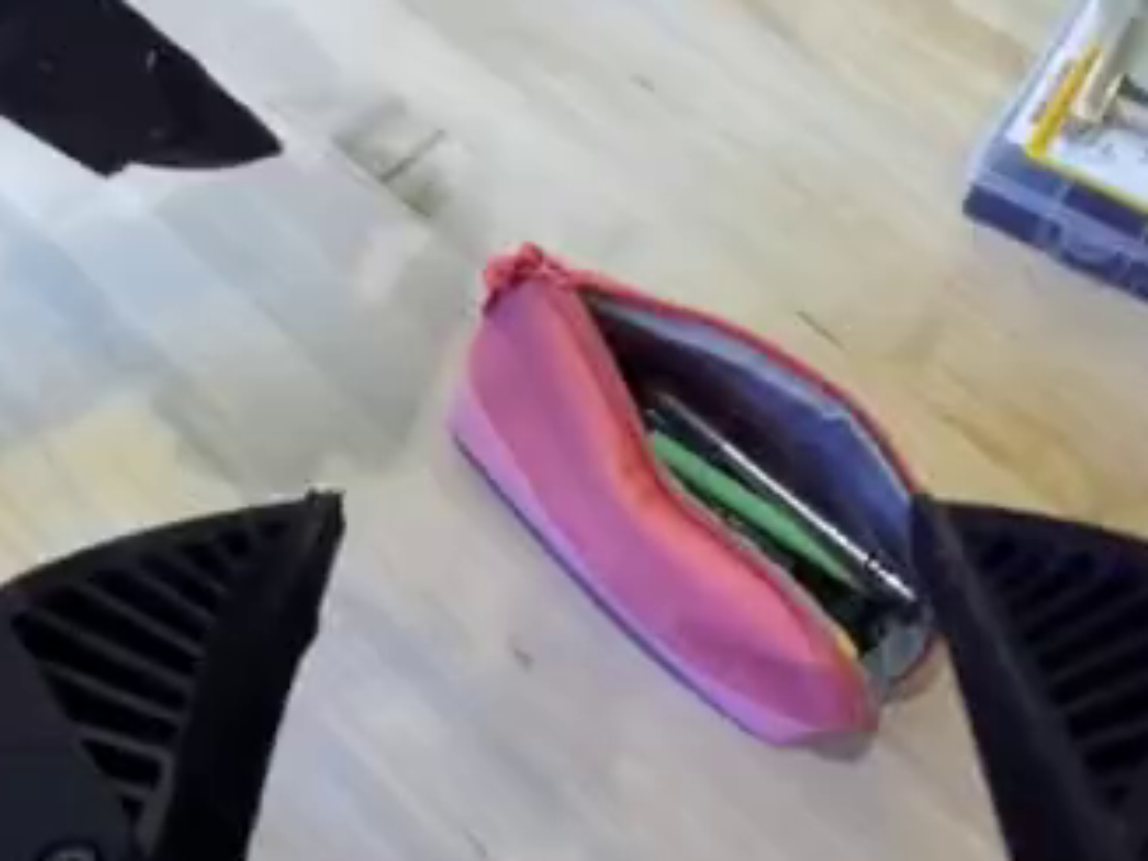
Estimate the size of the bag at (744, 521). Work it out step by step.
Actual size: about 22.2 cm
Edge pixels: (487, 300), (915, 667)
Size in pixels = sqrt((915 - 487)^2 + (667 - 300)^2) = 564 px
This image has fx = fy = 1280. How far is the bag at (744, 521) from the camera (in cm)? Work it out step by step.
Depth = focal length * actual size / size in pixels = 1280 * 22.2 / 564 = 50.4 cm
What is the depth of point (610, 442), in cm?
48.5
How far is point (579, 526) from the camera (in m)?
0.512
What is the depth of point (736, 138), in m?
0.668
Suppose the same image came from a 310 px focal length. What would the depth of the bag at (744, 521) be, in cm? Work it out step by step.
Depth = focal length * actual size / size in pixels = 310 * 22.2 / 564 = 12.2 cm
